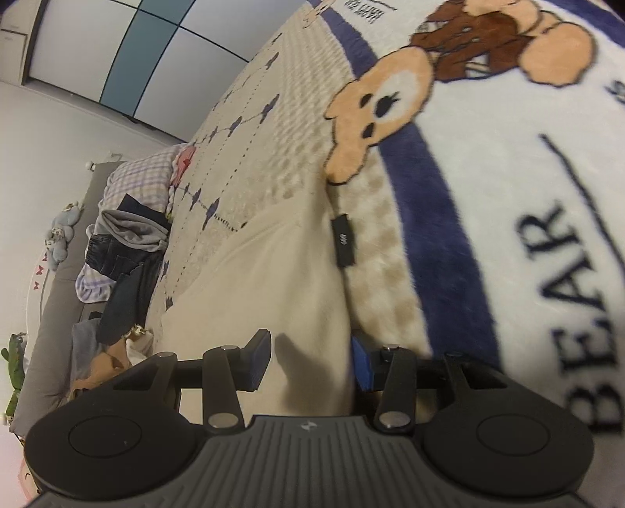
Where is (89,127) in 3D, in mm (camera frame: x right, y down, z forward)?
(-1451, -918, 1358)

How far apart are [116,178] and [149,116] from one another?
2.674 feet

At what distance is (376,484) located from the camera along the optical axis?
0.038 metres

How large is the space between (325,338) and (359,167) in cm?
12.2

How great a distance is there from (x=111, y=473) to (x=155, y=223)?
0.886m

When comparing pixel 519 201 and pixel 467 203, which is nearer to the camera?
pixel 519 201

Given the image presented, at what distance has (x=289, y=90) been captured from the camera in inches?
15.48

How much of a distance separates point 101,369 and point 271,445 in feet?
2.200

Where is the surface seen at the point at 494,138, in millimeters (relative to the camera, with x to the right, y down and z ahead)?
(93, -63, 113)

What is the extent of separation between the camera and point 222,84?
1.445 meters

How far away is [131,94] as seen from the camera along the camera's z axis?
4.547 feet

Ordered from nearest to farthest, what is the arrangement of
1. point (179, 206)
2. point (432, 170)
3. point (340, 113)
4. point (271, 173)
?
point (432, 170) → point (340, 113) → point (271, 173) → point (179, 206)

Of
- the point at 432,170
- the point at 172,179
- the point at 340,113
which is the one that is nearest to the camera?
the point at 432,170

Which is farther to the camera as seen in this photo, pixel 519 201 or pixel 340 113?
pixel 340 113

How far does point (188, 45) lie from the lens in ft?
3.895

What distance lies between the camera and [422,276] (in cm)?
13.1

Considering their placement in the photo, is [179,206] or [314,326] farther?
[179,206]

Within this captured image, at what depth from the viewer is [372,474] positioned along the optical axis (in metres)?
0.041

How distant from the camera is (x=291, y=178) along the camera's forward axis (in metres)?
0.274

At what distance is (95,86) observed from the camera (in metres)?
1.249

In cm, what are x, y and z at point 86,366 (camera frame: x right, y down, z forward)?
(-68.5, 31.1, 66.5)

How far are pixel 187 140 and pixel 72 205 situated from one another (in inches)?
39.29

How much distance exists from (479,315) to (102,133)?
84.38 inches
